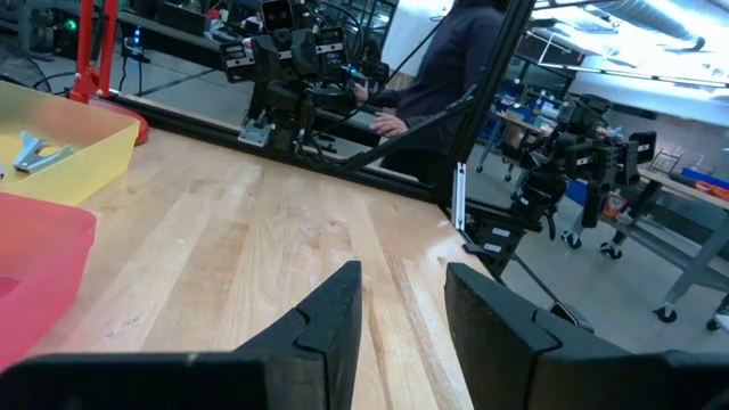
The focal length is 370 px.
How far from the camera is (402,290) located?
1.490 ft

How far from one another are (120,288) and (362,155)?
0.528 m

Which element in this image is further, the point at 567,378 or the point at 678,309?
the point at 678,309

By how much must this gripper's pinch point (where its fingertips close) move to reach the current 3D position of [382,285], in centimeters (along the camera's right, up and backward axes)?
(0.8, -7.4, -34.1)

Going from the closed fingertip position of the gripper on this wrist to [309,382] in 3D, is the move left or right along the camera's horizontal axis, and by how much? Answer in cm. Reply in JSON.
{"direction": "left", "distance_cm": 1.8}

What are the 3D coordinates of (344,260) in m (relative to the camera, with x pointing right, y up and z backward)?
(-0.029, -0.066, -0.475)

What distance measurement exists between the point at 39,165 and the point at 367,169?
543 mm

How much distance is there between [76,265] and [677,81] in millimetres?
5525

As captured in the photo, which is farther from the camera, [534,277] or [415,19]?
[415,19]

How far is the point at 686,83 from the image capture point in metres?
4.048

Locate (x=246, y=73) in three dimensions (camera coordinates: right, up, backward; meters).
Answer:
(-0.179, 0.201, -0.545)

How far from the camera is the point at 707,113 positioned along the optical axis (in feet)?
12.835

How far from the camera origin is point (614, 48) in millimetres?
4402

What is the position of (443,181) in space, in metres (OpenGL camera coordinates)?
(0.167, 0.060, -0.808)

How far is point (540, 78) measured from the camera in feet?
15.723

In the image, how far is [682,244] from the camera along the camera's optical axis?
3.490 metres

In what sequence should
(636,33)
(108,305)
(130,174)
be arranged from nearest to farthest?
(108,305), (130,174), (636,33)

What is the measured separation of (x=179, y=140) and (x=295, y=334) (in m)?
0.694

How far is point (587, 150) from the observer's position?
0.744 metres

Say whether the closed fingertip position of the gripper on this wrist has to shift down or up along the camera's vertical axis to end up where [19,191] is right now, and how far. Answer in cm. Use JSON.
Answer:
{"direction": "up", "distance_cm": 3.2}

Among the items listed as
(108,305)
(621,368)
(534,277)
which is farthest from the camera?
(534,277)

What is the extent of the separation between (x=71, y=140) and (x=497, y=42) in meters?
0.714

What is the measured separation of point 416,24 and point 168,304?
17.191 feet

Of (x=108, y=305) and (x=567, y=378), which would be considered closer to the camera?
(x=567, y=378)

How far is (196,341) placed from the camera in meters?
0.287

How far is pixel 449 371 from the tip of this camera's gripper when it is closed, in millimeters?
284

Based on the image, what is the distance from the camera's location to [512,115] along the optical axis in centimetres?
488.6
